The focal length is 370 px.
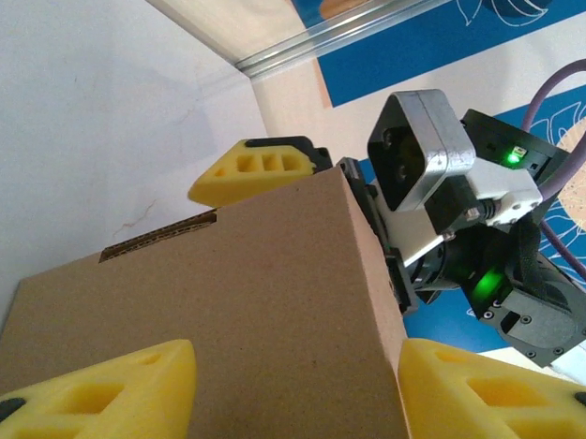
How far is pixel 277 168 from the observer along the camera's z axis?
197mm

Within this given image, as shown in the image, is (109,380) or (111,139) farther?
(111,139)

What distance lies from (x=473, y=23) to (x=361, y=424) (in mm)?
721

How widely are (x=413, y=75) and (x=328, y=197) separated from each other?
24.32 inches

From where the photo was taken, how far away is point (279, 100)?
2.331ft

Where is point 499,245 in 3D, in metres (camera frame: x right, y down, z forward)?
(0.135, 0.017, 0.240)

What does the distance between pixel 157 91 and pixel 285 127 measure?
1.275ft

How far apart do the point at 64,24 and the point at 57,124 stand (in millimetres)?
85

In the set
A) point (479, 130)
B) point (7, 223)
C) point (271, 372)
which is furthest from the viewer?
point (479, 130)

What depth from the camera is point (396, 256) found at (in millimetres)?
193

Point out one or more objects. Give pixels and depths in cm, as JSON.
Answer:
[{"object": "flat box panel", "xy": [234, 314], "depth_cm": 11.8}]

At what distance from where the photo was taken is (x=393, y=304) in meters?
0.145

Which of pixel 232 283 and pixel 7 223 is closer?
pixel 232 283

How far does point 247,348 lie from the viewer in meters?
0.110

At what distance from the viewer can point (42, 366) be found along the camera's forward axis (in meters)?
0.139

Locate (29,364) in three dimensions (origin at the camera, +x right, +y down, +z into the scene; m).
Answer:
(-0.104, 0.057, 0.143)

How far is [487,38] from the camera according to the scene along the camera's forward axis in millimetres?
624

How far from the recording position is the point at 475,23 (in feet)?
2.045
